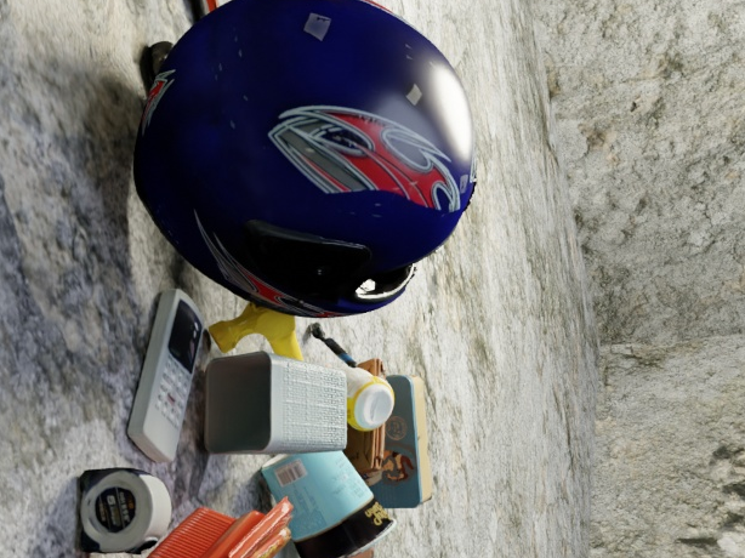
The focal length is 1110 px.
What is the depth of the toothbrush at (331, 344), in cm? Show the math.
Edges: (310, 324), (353, 367)
Actual span parallel to the image plane ≈ 6.5 cm
Span in pixels = √((353 − 310)² + (367 − 324)²) = 61 px
Depth = focal length × actual span ÷ span in pixels = 1110 × 6.5 ÷ 61 = 118.3 cm
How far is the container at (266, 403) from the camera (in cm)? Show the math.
Edges: (204, 402), (346, 402)
Actual span parallel to the image plane ≈ 13.3 cm
Span in pixels = 346 − 204 = 142 px
Depth = focal length × actual span ÷ span in pixels = 1110 × 13.3 ÷ 142 = 104.0 cm
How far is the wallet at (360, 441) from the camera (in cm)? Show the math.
Edges: (374, 358), (362, 477)
Actual span parallel to the image plane ≈ 14.1 cm
Span in pixels = √((374 − 362)² + (477 − 358)²) = 120 px
Depth = focal length × actual span ÷ span in pixels = 1110 × 14.1 ÷ 120 = 130.4 cm
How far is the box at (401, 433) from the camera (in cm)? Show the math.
Edges: (399, 374), (398, 508)
Actual span parallel to the image plane ≈ 17.1 cm
Span in pixels = √((399 − 398)² + (508 − 374)²) = 134 px
Depth = focal length × actual span ÷ span in pixels = 1110 × 17.1 ÷ 134 = 141.6 cm
